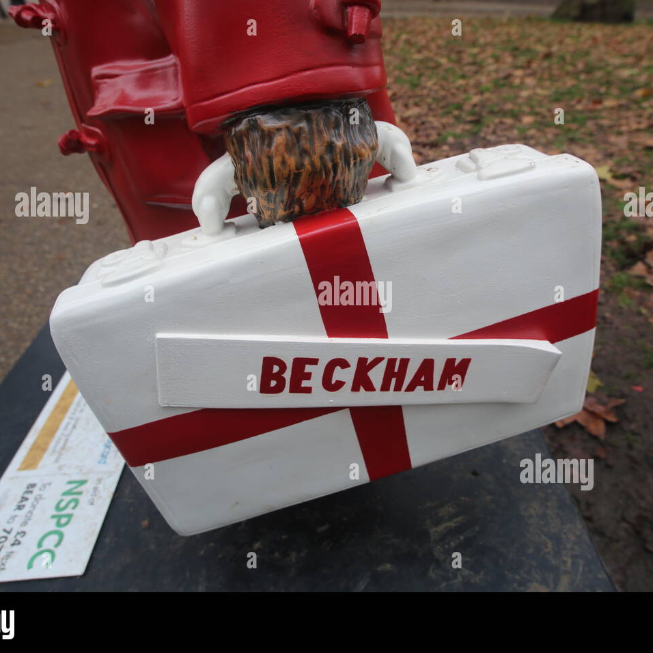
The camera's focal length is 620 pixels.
Estimate the camera's range to the white suitcase.
A: 1.036 metres
B: 0.500 metres
C: 4.451 metres
D: 2.147 metres
B
Tell me how long the white suitcase is, end to end.
A: 0.807 metres
B: 1.537 metres
C: 0.424 metres
C
Give me the depth of the suitcase handle.
A: 0.145 metres
B: 0.332 metres
C: 0.502 metres
D: 0.219 metres
C
